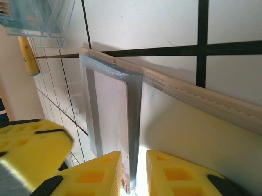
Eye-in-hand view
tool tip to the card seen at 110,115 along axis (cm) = 3.3
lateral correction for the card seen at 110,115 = left
